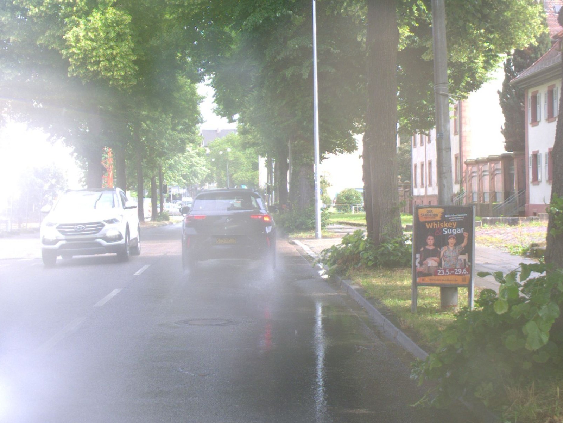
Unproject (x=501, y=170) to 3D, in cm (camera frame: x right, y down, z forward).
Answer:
(1281, -240, 7039)

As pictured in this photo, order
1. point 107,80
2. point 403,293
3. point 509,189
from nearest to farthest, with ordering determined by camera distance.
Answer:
1. point 403,293
2. point 107,80
3. point 509,189

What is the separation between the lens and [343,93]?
43308 mm

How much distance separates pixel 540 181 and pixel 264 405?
54.5 metres

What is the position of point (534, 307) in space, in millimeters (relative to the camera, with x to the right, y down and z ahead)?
(1676, 630, 8020)

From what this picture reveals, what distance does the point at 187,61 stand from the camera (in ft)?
185

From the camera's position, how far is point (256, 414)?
8245 millimetres

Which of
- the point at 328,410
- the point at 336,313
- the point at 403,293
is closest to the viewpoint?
the point at 328,410

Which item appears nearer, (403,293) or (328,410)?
(328,410)

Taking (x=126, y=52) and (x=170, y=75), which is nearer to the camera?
(x=126, y=52)

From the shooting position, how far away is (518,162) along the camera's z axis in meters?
67.1

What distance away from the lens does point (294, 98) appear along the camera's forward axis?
43700 millimetres

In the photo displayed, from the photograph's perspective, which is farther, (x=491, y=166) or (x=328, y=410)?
(x=491, y=166)

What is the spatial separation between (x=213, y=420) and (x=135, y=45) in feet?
114

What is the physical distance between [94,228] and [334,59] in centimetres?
1769

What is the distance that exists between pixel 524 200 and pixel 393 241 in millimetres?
46130

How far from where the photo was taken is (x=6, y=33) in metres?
43.7

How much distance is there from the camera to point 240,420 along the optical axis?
315 inches

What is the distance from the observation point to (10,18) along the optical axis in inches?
1714

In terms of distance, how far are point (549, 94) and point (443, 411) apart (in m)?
52.7

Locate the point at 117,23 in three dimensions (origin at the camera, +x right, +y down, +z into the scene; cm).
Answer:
(-572, -648, 4187)

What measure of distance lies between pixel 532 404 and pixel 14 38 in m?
39.4

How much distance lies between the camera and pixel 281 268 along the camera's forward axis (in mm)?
21548
